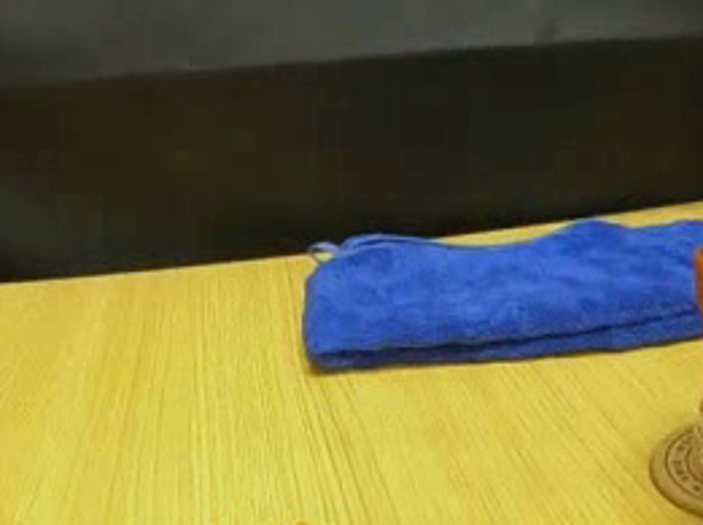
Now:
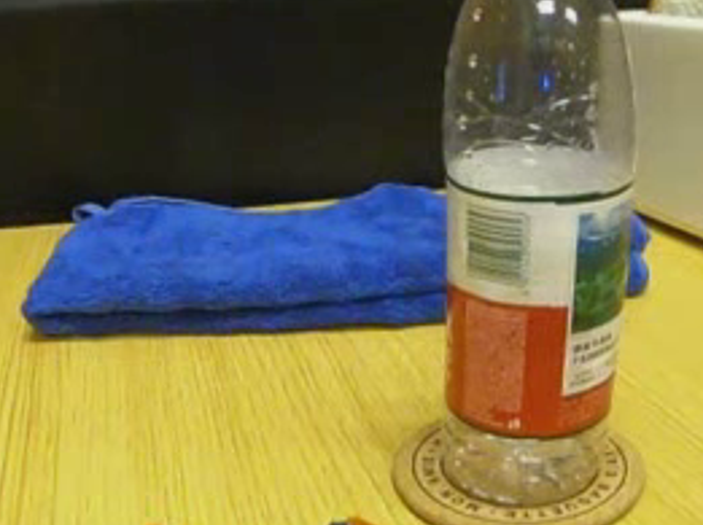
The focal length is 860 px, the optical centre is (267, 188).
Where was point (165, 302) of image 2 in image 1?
[432, 339]
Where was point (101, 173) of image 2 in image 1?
[324, 216]
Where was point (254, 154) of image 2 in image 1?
[462, 192]
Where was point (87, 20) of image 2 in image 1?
[314, 75]
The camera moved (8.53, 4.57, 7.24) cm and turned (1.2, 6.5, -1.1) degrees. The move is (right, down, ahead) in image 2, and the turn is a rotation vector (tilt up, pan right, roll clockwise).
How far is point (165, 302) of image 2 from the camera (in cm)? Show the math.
In image 1: (432, 339)
Lens distortion: too large to triangulate
Depth by eye ≈ 40.2 cm
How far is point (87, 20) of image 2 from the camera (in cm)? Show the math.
In image 1: (314, 75)
Lens distortion: too large to triangulate
Depth by eye ≈ 55.5 cm
